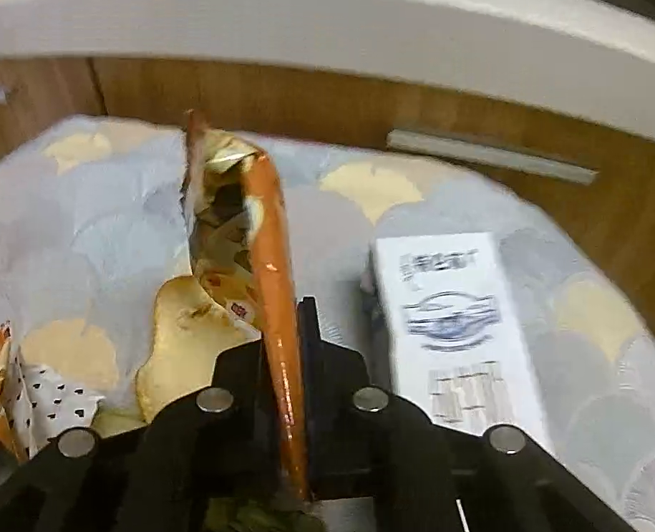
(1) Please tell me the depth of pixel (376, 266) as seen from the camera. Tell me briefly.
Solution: The camera is 17.9 centimetres from pixel (376, 266).
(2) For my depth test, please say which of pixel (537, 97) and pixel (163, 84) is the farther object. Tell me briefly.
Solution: Pixel (163, 84), it's more distant.
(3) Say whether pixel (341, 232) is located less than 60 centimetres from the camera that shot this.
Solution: Yep.
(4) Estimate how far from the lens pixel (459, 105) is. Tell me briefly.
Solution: About 24.8 centimetres from the camera.
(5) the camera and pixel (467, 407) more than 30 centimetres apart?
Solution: Nope.
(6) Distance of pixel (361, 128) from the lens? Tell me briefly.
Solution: That's 27.7 centimetres.
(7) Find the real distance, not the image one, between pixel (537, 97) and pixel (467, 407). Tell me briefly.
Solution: About 17.6 centimetres, straight-line.
